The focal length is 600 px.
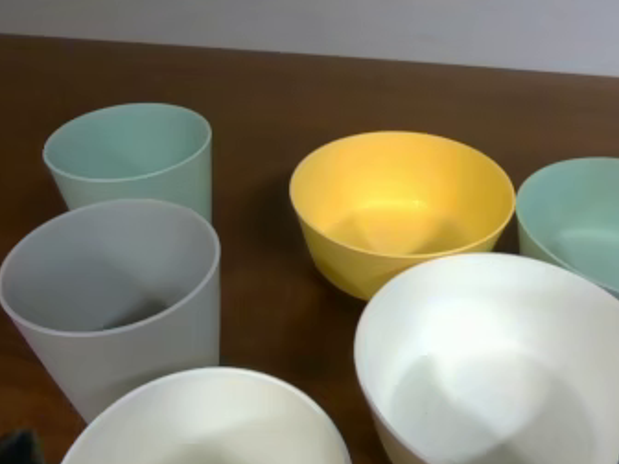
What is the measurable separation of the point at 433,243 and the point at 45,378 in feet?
0.705

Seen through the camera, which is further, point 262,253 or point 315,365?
point 262,253

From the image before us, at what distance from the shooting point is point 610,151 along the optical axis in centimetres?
43.3

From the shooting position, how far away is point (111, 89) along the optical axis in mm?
546

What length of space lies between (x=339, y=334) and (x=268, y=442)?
12.2 centimetres

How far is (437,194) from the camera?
0.363 metres

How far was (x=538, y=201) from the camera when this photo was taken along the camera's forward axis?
0.326m

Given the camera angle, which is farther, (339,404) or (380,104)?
(380,104)

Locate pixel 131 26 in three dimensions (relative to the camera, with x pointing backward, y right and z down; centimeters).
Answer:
(-62.7, -18.1, -21.0)

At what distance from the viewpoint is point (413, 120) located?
48.0 centimetres

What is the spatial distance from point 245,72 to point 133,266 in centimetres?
34.5

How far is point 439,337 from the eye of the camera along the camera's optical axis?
27.2cm

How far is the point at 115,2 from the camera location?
61.6cm

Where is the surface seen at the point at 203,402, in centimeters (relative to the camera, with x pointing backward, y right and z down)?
(-18.0, -3.2, 5.1)

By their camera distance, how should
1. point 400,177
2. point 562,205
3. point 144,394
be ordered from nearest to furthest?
point 144,394, point 562,205, point 400,177

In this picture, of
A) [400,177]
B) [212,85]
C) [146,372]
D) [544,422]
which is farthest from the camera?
[212,85]

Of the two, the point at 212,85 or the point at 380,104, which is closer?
the point at 380,104

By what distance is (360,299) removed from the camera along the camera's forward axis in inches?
12.37

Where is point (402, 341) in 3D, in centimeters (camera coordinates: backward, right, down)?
(-26.2, 4.1, 4.9)

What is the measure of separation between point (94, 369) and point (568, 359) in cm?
19.3

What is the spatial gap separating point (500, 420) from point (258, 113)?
0.331 m

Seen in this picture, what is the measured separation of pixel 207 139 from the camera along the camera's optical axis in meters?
0.282

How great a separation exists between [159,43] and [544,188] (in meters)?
0.453
